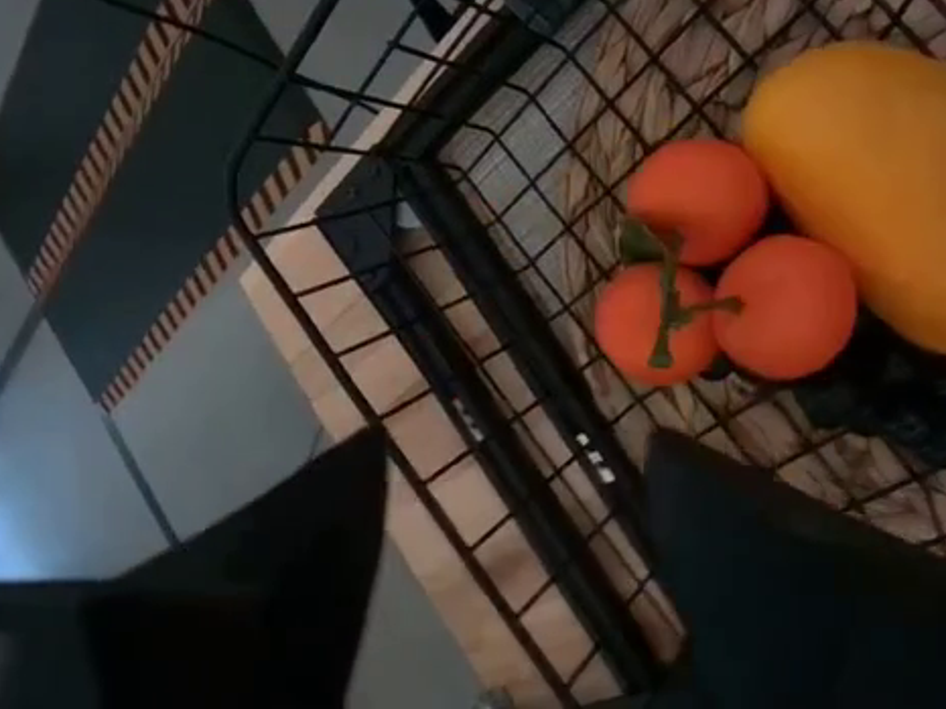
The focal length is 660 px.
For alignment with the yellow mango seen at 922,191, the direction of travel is right.
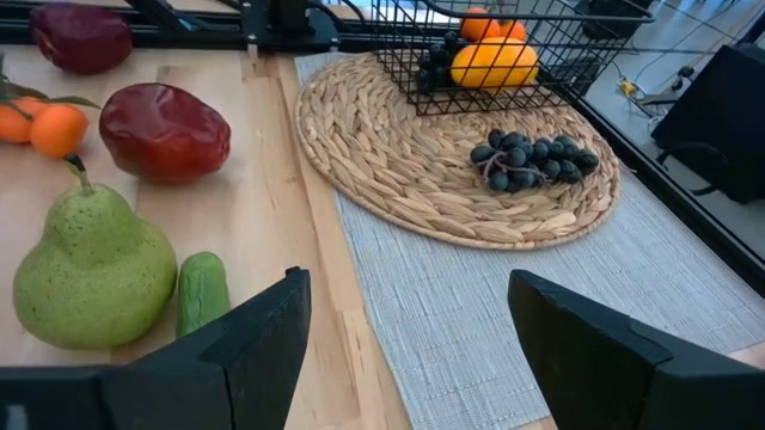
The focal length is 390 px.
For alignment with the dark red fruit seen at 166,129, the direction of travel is left.
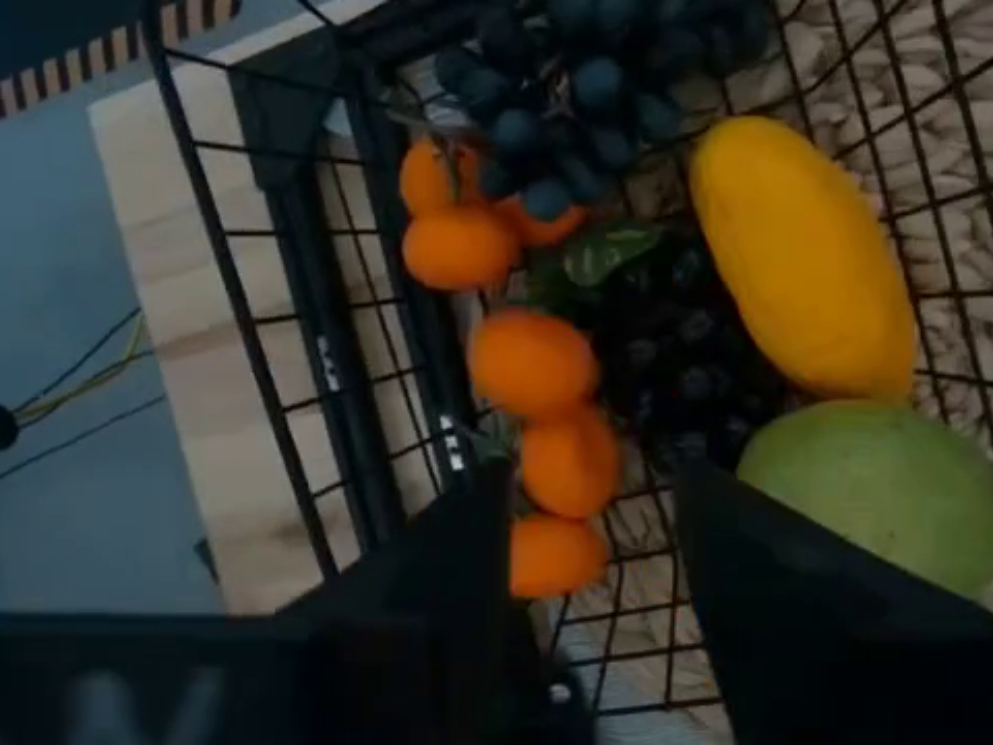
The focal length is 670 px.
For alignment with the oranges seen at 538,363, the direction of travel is left.
